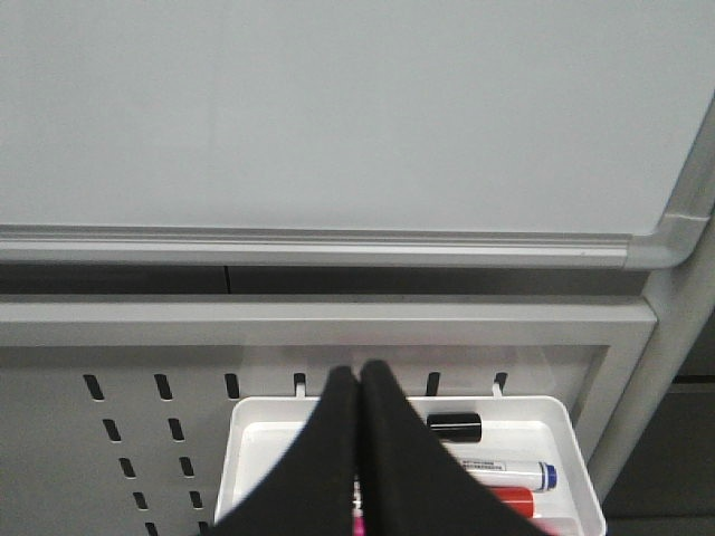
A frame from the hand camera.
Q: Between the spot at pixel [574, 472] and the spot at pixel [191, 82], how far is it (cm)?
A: The distance is about 27.6 centimeters.
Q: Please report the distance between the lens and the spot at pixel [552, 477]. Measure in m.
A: I'd estimate 0.304 meters.
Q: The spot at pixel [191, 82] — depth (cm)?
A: Somewhere near 21.0 centimeters.
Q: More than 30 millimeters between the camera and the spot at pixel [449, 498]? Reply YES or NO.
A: YES
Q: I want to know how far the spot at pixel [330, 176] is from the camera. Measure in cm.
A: The depth is 23.7 centimeters.
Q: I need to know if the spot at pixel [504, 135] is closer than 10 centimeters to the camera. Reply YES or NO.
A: NO
